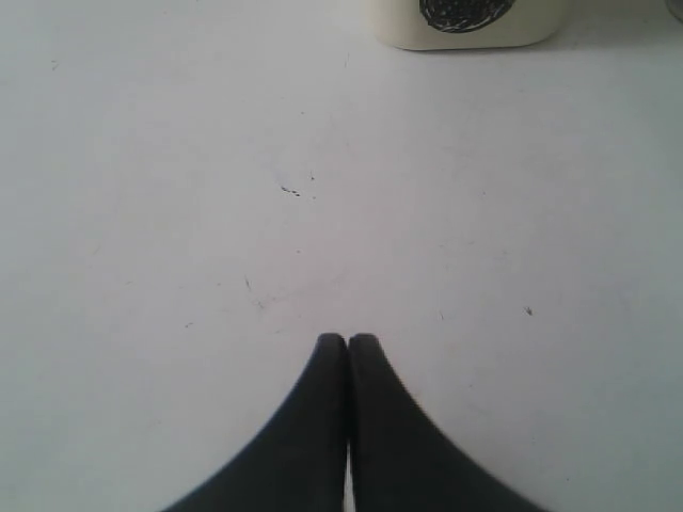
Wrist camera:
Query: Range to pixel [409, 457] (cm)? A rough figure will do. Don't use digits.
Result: Seven centimetres
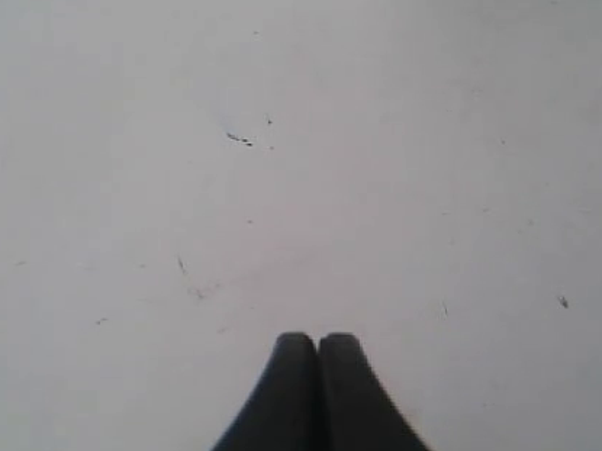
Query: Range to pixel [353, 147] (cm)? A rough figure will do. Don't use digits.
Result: Thirty centimetres
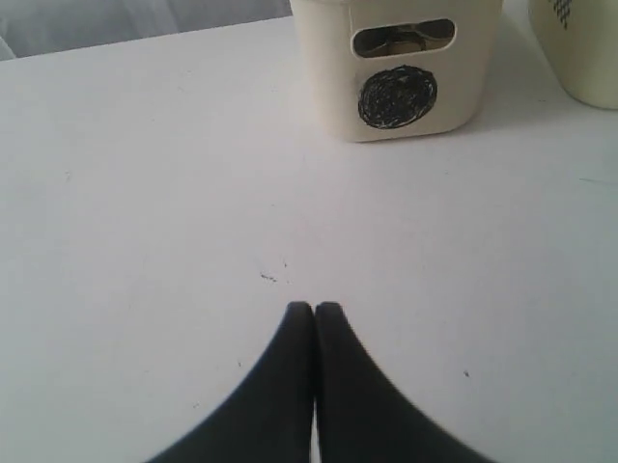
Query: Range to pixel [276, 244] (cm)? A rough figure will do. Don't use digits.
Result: Thirty-eight centimetres
